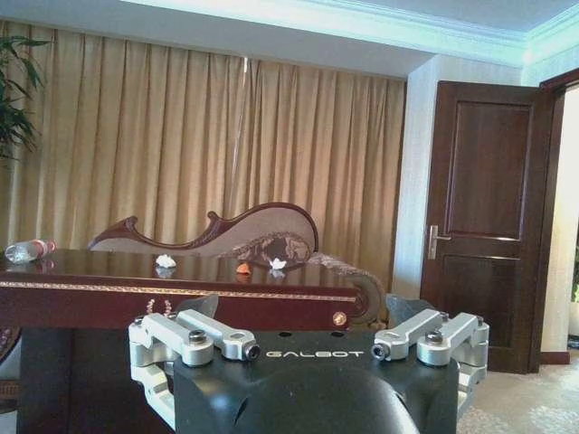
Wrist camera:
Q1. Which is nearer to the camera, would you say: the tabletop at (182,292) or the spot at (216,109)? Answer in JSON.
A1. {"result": "tabletop at (182,292)"}

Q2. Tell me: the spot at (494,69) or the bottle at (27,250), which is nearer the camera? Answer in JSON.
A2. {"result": "bottle at (27,250)"}

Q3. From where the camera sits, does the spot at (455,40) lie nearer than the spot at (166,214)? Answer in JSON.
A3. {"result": true}

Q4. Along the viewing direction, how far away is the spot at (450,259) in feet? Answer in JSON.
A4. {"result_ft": 8.1}

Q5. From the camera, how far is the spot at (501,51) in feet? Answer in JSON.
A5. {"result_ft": 8.7}

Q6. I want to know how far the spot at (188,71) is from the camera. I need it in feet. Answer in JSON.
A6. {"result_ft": 10.0}

